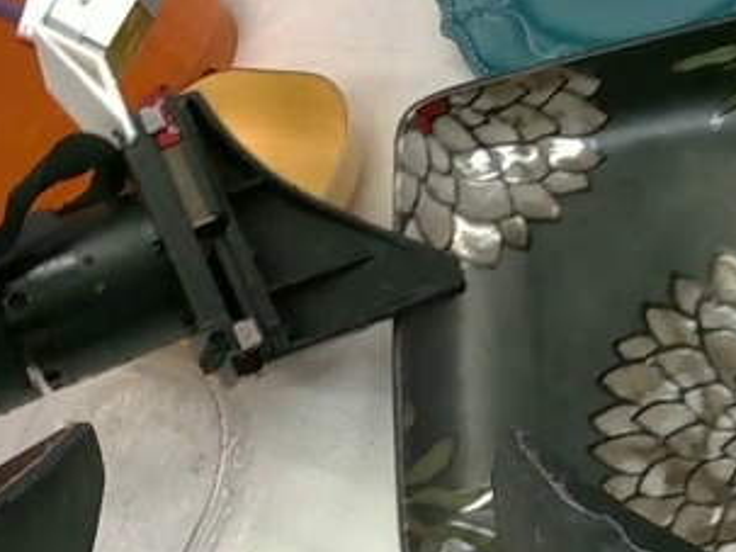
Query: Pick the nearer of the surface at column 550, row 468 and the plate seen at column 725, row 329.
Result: The surface at column 550, row 468
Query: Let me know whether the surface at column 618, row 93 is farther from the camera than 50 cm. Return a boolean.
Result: False
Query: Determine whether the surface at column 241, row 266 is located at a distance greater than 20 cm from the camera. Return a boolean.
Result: True
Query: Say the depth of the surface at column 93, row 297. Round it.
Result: 31 cm
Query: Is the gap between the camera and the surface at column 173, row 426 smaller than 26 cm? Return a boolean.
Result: False
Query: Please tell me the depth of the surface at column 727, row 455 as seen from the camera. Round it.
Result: 31 cm
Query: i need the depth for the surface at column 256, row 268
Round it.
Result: 32 cm
